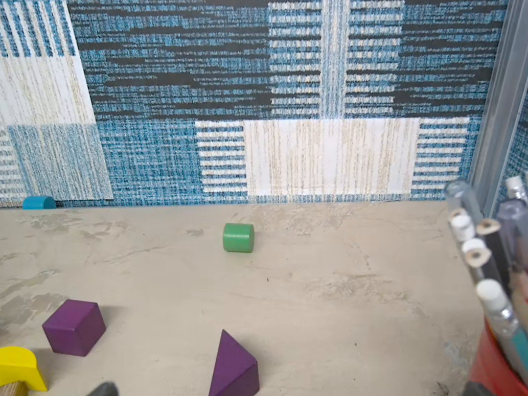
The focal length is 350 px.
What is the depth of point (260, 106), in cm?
48.9
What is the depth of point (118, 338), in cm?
29.7
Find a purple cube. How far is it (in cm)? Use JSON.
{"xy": [74, 327], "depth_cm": 27.0}
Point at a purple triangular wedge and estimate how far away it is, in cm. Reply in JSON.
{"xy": [230, 381], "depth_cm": 22.8}
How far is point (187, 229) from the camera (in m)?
0.45
